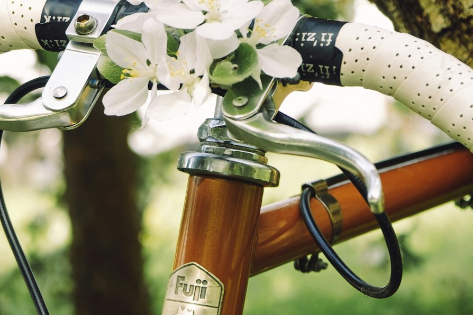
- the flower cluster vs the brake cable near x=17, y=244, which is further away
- the brake cable
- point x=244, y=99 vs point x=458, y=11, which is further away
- point x=458, y=11
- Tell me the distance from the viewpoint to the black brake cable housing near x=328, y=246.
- 23.9 inches
